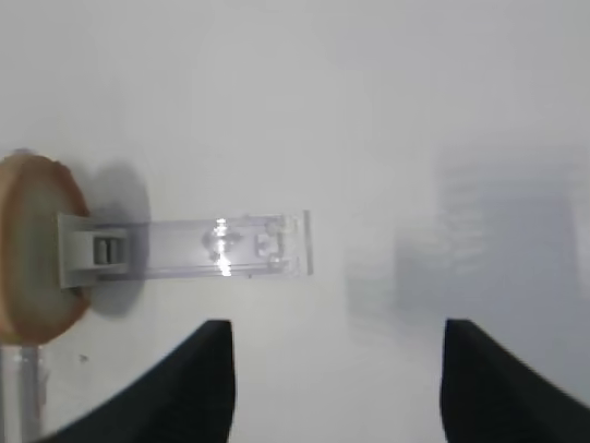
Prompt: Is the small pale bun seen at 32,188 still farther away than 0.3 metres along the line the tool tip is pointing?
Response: No.

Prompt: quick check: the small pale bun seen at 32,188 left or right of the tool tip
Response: Left.

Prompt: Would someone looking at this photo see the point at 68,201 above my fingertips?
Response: Yes.

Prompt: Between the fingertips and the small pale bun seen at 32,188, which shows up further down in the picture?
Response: The fingertips.

